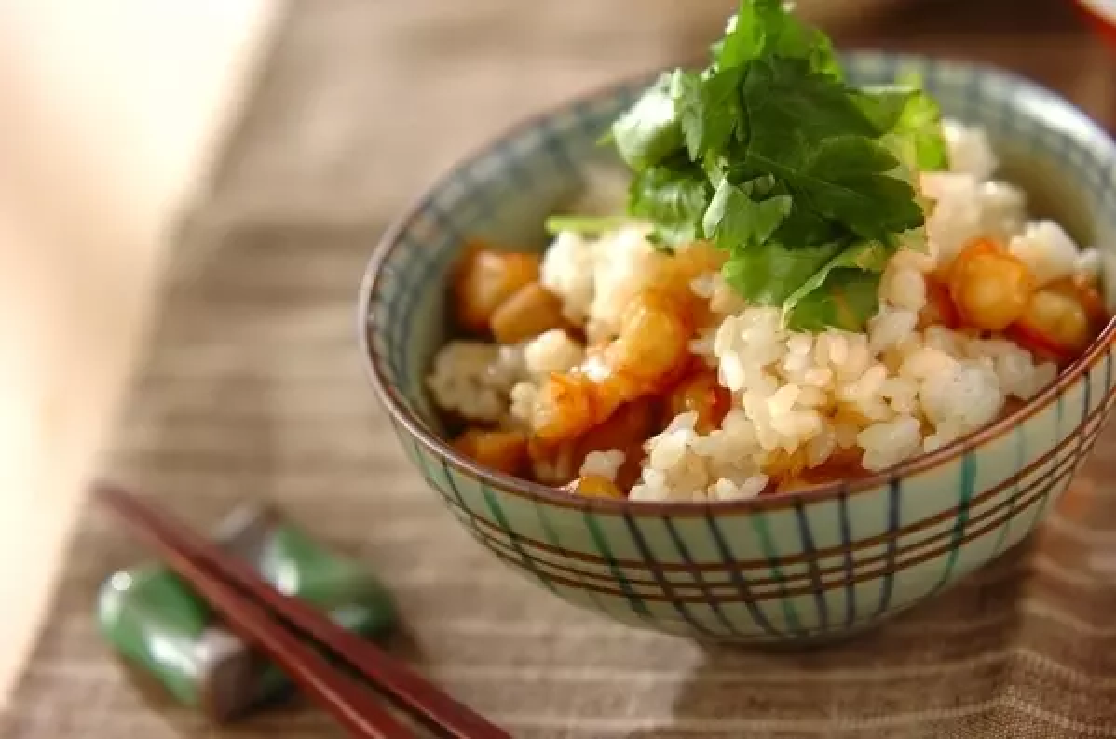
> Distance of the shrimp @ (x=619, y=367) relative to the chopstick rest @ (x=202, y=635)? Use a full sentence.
Going straight from the chopstick rest @ (x=202, y=635) to the shrimp @ (x=619, y=367) covers 9.5 centimetres.
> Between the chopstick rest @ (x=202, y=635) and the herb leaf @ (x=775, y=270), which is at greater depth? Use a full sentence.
Of the chopstick rest @ (x=202, y=635) and the herb leaf @ (x=775, y=270), the more remote from the camera is the chopstick rest.
